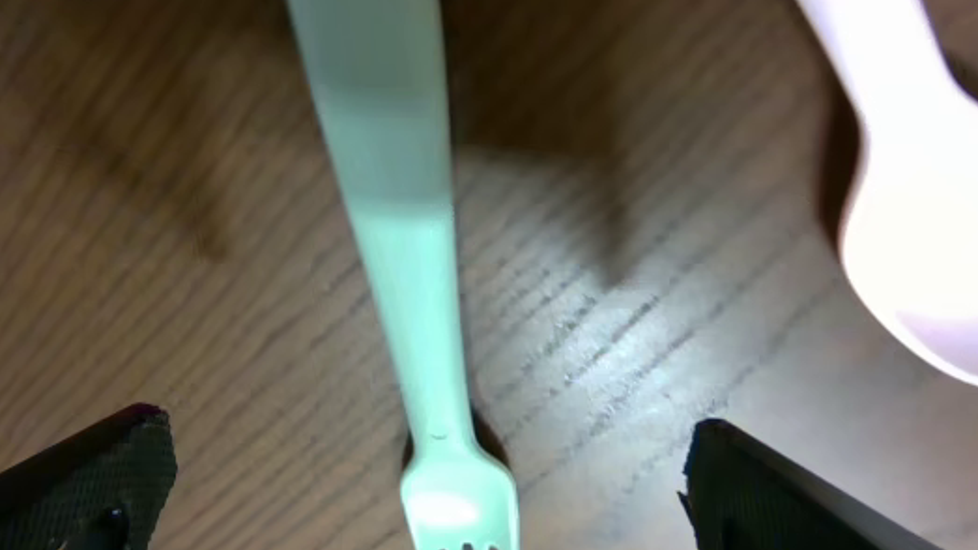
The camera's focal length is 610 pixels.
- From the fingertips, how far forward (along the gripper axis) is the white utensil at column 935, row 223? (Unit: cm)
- That'd be 2.4 centimetres.
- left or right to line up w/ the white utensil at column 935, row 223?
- Looks like right.
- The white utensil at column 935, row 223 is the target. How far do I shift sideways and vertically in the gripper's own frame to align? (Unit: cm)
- Move 8.8 centimetres to the right and 3.1 centimetres up.
